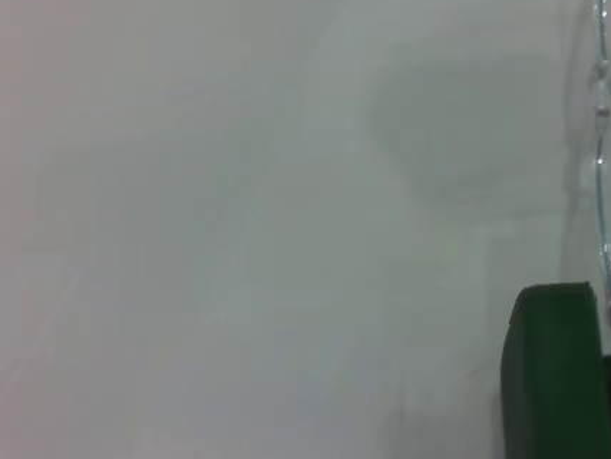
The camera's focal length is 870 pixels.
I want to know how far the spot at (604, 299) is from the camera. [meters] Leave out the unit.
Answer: 0.263
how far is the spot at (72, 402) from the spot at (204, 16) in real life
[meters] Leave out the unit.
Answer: 0.167
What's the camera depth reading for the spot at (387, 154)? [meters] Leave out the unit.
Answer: 0.314
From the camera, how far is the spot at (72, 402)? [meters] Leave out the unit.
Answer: 0.337
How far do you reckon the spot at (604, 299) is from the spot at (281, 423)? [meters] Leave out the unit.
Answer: 0.114
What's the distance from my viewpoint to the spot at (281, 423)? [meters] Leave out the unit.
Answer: 0.296
